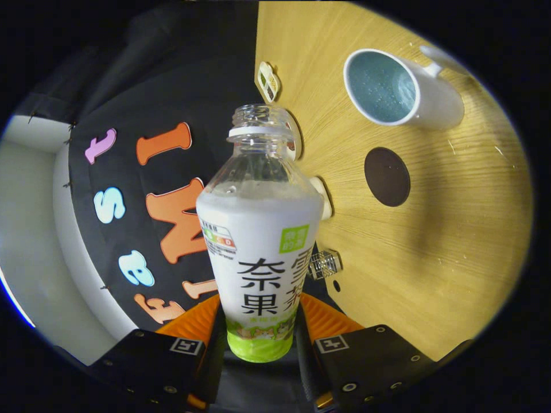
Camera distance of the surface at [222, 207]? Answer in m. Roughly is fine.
0.07 meters.
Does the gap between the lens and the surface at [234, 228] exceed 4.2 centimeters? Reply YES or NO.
YES.
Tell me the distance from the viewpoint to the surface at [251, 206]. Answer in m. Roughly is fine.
0.07 meters.
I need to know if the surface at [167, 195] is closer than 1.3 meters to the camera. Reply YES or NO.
YES.
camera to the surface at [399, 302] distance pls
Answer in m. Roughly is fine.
0.25 meters.
